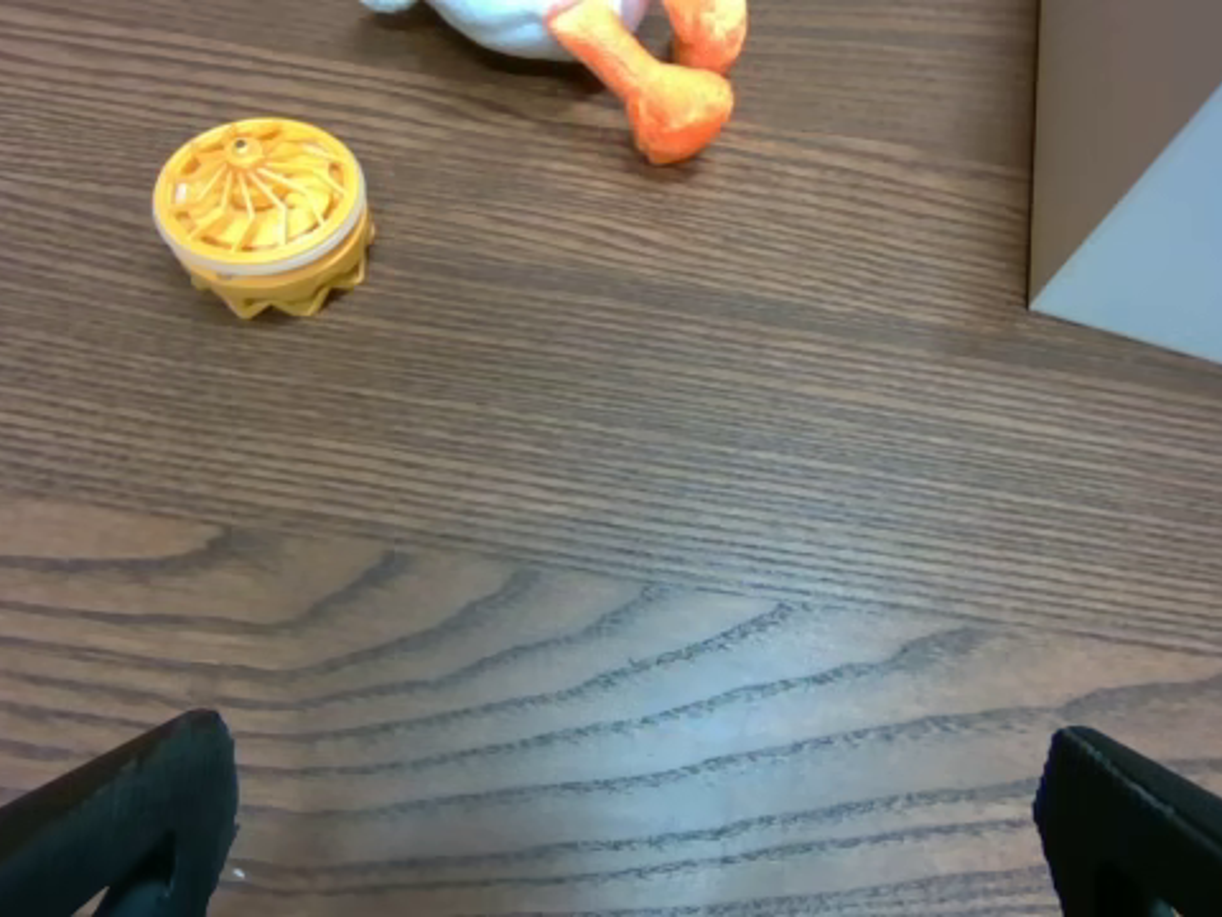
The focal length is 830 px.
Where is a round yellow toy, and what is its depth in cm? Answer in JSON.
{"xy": [263, 217], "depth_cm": 20.2}
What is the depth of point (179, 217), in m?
0.200
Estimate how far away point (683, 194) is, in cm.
25.6
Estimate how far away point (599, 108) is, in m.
0.268
